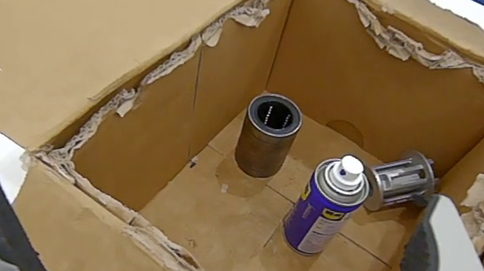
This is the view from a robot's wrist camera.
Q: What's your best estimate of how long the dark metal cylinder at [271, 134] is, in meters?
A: That's around 0.085 meters.
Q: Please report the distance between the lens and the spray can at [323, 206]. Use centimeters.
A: 31.4 centimeters.
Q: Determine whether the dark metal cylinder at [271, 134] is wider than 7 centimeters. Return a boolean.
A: False
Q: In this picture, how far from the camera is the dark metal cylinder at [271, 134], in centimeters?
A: I'd say 35.8 centimeters.
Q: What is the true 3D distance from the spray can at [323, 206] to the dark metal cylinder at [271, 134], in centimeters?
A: approx 8.2 centimeters
